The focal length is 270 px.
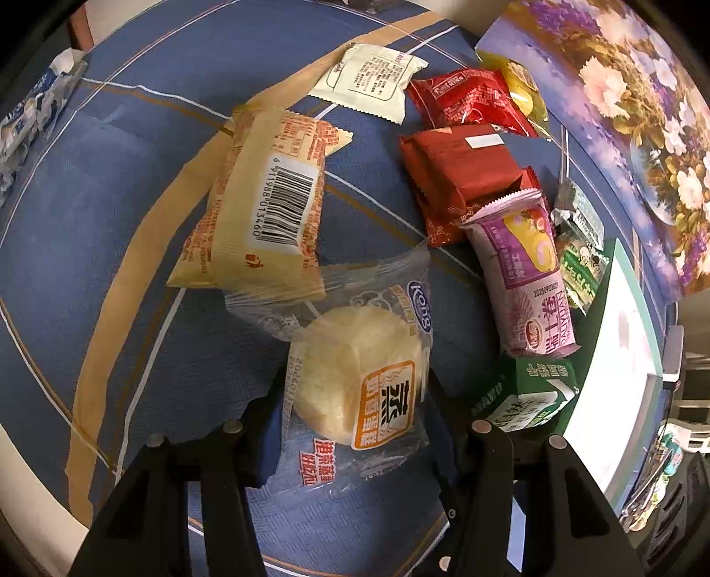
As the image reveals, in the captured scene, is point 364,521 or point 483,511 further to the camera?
point 364,521

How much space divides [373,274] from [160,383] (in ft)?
0.380

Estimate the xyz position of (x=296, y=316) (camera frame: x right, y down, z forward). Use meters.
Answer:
(-0.019, 0.004, 0.091)

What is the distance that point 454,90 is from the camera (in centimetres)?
12.8

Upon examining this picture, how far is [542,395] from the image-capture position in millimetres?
105

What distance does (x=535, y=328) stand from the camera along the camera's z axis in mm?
123

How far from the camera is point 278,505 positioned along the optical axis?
0.368 feet

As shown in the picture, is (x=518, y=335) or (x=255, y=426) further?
(x=518, y=335)

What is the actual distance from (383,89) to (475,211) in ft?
0.346

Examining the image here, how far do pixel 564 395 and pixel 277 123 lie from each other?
196mm

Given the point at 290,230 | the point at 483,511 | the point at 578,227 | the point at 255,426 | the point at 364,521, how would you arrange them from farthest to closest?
1. the point at 578,227
2. the point at 364,521
3. the point at 290,230
4. the point at 255,426
5. the point at 483,511

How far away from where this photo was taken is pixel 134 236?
110 millimetres

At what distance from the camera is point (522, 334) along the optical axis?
0.414 ft

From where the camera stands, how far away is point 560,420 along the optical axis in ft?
0.428

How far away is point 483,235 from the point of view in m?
0.126

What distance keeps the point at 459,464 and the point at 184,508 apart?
7.9 cm

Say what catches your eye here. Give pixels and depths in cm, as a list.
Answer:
- steamed cake packet (360, 382): 8.4 cm

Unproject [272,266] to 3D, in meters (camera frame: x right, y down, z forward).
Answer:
(-0.030, -0.014, 0.098)
